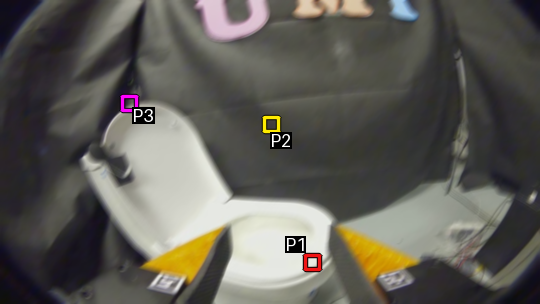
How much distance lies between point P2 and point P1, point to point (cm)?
57.6cm
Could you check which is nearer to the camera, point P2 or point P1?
point P1
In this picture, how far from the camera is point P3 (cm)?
73.7cm
